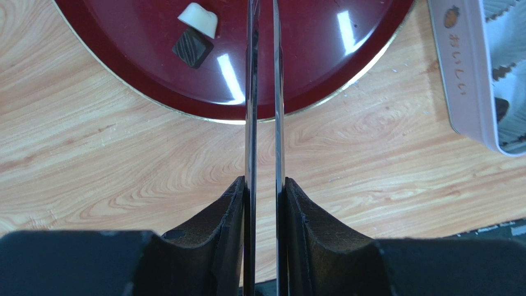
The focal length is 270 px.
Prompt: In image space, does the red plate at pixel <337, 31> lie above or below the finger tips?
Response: Above.

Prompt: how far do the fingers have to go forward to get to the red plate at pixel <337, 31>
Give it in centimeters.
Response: Approx. 14.8 cm.

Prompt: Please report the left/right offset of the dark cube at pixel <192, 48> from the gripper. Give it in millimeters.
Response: Left 63 mm.

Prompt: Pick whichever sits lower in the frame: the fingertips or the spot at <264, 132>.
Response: The fingertips.

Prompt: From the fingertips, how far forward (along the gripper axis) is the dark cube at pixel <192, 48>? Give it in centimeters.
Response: Approx. 12.9 cm.

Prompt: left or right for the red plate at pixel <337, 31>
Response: Right.

